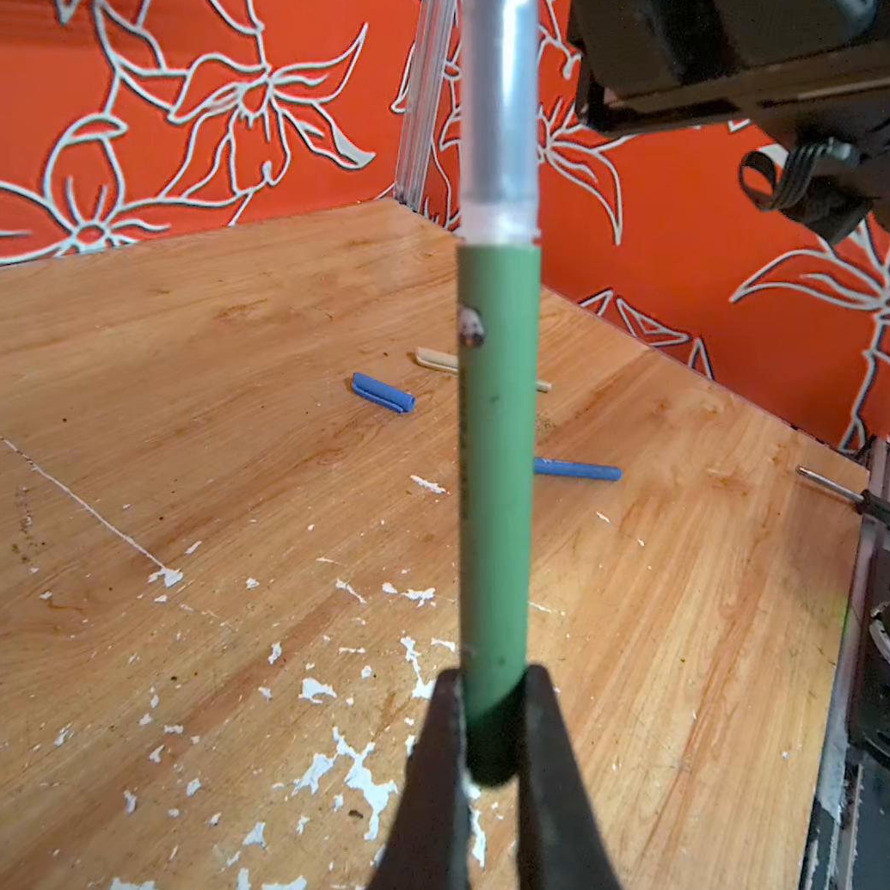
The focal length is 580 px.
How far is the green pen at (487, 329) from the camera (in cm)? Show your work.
Physical size ≈ 1.2 cm
Edges: (457, 329), (537, 329)
Size in pixels = 537 - 457 = 80 px
Depth = focal length × physical size / size in pixels = 580 × 1.2 / 80 = 8.7 cm
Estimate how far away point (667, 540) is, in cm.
45.6
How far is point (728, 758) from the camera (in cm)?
33.0
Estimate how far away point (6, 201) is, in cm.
52.6
